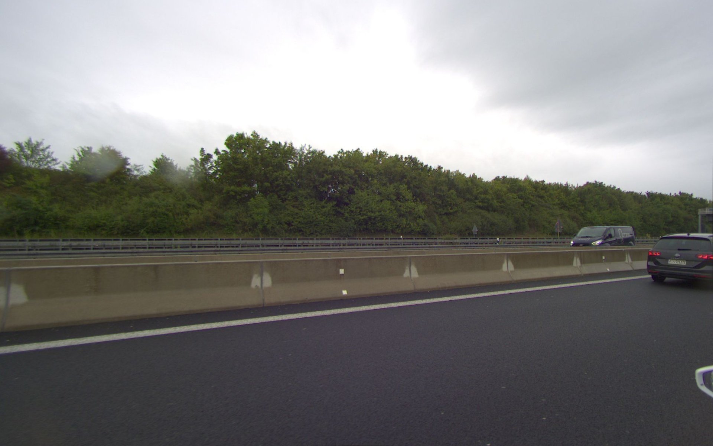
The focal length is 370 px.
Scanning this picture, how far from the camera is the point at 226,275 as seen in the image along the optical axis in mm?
6496

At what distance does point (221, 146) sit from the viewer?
4853 cm

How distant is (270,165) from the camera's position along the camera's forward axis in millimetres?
47932

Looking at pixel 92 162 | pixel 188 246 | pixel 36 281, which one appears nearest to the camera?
pixel 36 281

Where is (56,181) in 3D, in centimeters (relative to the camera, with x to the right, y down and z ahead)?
(-3269, -457, 3945)

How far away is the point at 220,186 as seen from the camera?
155 ft

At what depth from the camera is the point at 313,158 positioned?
50685mm

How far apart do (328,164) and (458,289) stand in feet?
139

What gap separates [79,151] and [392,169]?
4294 cm

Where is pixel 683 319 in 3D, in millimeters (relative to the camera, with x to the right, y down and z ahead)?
(5427, 1513, 6114)

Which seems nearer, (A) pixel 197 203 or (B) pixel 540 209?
(A) pixel 197 203

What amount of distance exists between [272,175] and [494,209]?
40235 mm

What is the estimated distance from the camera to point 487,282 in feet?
31.7

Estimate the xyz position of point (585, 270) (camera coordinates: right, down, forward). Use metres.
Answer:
(7.63, 1.44, 12.32)

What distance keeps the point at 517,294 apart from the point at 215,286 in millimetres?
6260

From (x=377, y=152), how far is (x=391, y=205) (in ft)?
50.3

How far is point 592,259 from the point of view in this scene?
12886 millimetres

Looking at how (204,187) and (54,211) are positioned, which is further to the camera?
(204,187)

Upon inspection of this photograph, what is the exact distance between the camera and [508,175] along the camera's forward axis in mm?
74156

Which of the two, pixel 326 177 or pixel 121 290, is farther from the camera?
pixel 326 177

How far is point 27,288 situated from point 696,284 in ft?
47.8

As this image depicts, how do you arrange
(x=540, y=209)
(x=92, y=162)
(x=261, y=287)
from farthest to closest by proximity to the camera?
(x=540, y=209), (x=92, y=162), (x=261, y=287)

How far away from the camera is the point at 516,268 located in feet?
34.7
